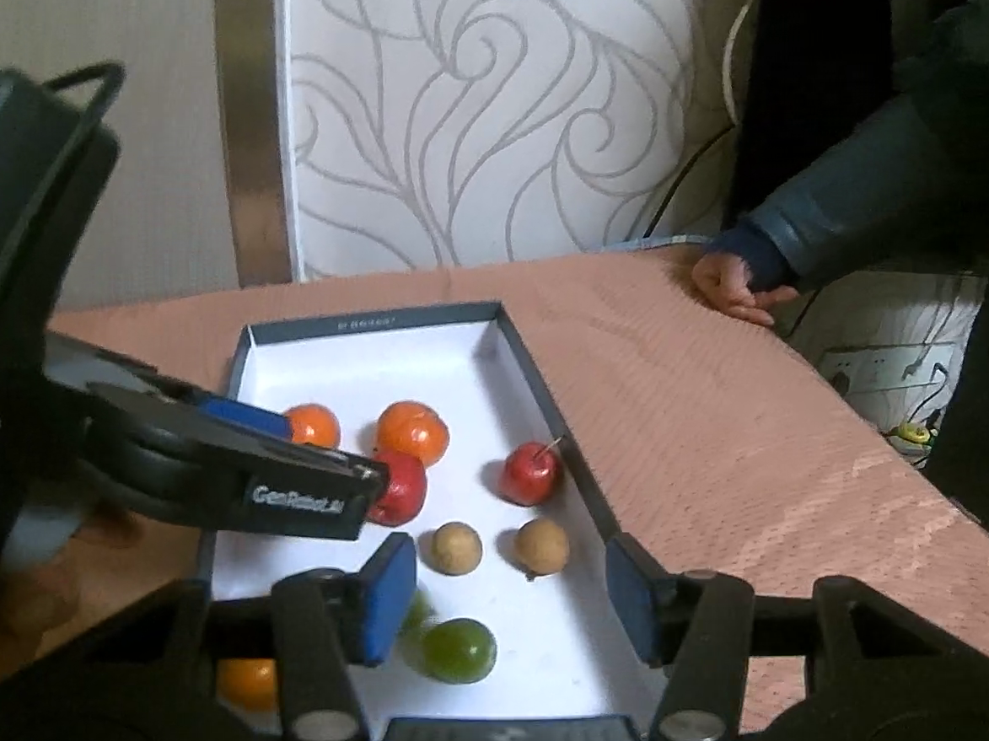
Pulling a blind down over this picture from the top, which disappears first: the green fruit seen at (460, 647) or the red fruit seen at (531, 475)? The red fruit
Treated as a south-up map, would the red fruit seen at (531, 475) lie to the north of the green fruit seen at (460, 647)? No
